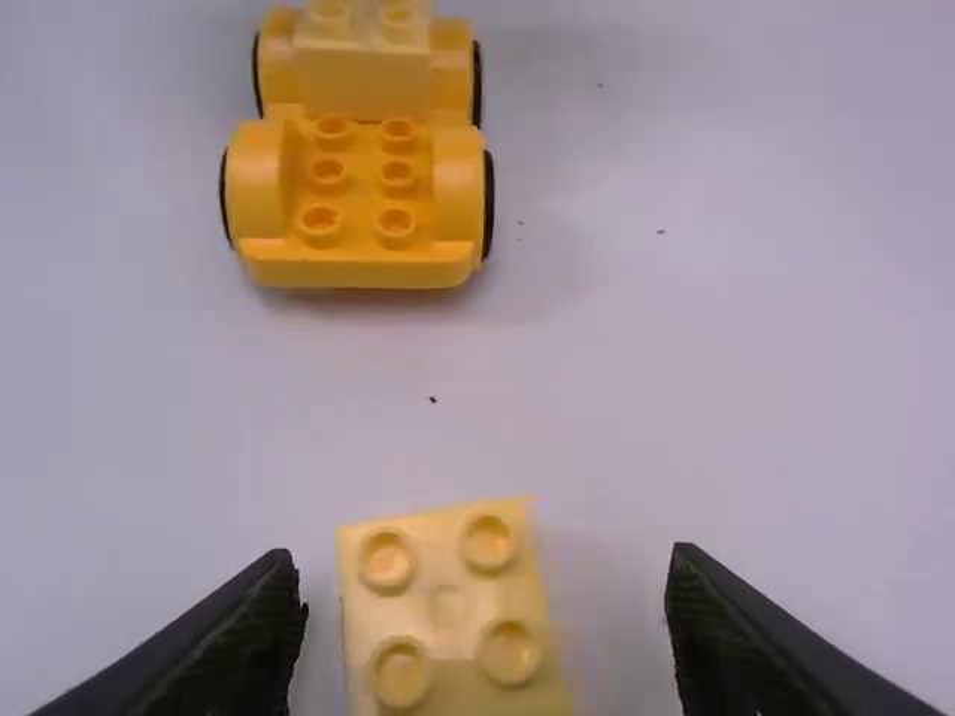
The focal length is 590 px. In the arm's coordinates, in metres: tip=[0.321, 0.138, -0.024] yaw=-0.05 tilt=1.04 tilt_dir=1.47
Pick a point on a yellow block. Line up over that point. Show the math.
Yellow block: at (339, 55)
Where the gripper would land: (483, 579)
Error right in the picture: about -0.036 m
Error up in the picture: about 0.113 m
Picture right, in the arm's axes = (cos(yaw), sin(yaw)) = (cos(-0.05), sin(-0.05)) = (0.999, -0.050)
Picture up, in the arm's axes = (-sin(yaw), cos(yaw)) = (0.050, 0.999)
Move = error right * picture right + error up * picture up = -0.036 * (0.999, -0.050) + 0.113 * (0.050, 0.999) = (-0.030, 0.115) m
Target = tip + move = (0.321, 0.138) + (-0.030, 0.115) = (0.291, 0.253) m
Distance to move = sqrt((-0.030)^2 + 0.115^2) = 0.119 m
Lined up before moving (within 0.02 m)? 0.119 >= 0.02, so no
